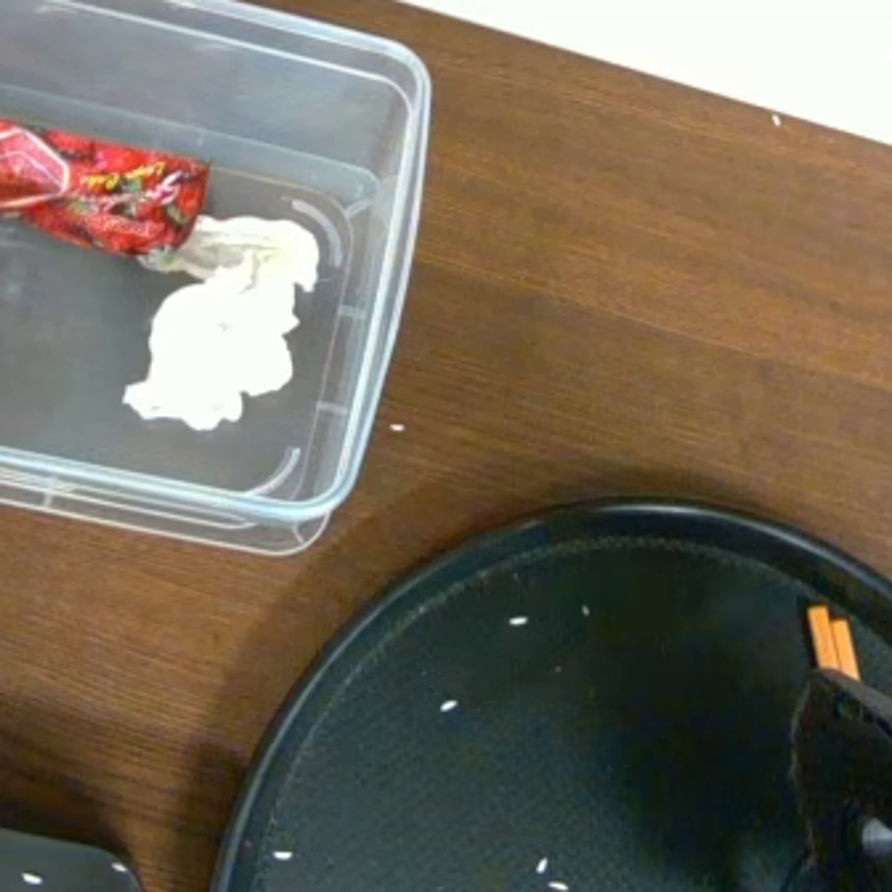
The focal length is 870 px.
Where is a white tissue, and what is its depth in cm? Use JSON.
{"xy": [250, 256], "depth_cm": 37.2}
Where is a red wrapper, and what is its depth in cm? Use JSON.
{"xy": [115, 197], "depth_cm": 38.0}
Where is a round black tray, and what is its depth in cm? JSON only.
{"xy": [526, 742], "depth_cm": 35.7}
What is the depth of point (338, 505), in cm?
38.1
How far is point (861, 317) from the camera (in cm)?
44.4
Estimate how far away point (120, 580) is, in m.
0.36
